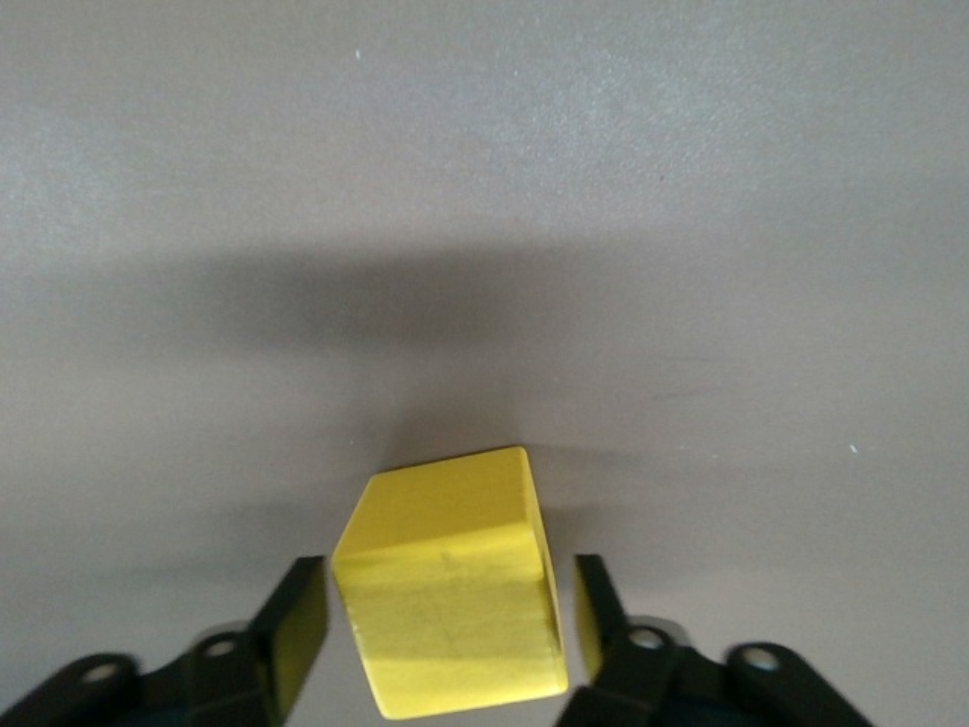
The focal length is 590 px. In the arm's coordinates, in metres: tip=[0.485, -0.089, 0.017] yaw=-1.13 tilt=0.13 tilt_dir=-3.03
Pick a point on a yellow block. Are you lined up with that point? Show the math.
Yellow block: at (442, 564)
Going straight down, the gripper lands at: (449, 579)
Gap right in the image ≈ 0.002 m
Gap up in the image ≈ 0.023 m
Image right, in the arm's axes = (cos(yaw), sin(yaw)) = (cos(-1.13), sin(-1.13)) = (0.427, -0.904)
Image up, in the arm's axes = (-sin(yaw), cos(yaw)) = (0.904, 0.427)
Move = gap right × image right + gap up × image up = 0.002 × (0.427, -0.904) + 0.023 × (0.904, 0.427) = (0.022, 0.008) m
Goal = tip + move = (0.485, -0.089) + (0.022, 0.008) = (0.507, -0.081) m
Distance to move = √(0.022² + 0.008²) = 0.023 m
Lined up (within 0.02 m)? 0.023 ≥ 0.02, so no
